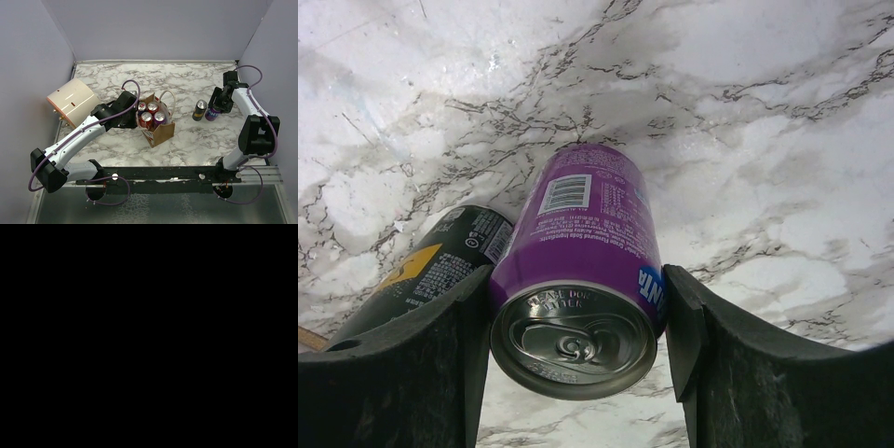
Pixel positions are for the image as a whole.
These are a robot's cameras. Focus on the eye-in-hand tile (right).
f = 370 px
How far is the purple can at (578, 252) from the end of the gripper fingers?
Roughly 4.1cm.
